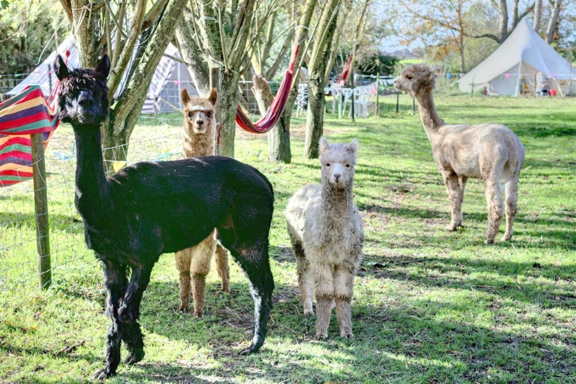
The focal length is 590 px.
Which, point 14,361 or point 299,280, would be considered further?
point 299,280

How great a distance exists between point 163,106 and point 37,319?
17325 millimetres

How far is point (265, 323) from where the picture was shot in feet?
14.8

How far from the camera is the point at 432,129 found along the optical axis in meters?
8.27

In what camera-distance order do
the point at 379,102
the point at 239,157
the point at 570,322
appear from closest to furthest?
the point at 570,322
the point at 239,157
the point at 379,102

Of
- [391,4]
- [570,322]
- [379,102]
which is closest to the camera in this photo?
[570,322]

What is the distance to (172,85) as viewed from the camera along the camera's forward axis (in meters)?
21.8

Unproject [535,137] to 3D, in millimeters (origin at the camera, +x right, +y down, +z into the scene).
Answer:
(6799, -1491, 16266)

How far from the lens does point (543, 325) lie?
194 inches

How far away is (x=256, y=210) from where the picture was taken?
4547mm

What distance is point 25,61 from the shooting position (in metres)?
25.2

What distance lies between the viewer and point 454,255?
22.4 feet

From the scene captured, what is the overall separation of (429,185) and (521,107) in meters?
15.9

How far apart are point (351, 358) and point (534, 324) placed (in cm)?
173

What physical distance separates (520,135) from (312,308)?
13222 millimetres

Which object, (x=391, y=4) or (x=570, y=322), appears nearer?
(x=570, y=322)

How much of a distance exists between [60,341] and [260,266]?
1.61m

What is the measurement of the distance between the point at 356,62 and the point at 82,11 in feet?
87.2

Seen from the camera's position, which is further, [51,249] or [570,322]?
[51,249]

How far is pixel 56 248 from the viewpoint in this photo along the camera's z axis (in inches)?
247

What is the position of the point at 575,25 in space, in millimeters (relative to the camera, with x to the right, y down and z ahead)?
(20641, -11945, 42500)

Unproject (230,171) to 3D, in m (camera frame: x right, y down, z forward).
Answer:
(-0.44, -0.15, 4.54)

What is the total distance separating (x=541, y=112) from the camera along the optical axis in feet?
71.7
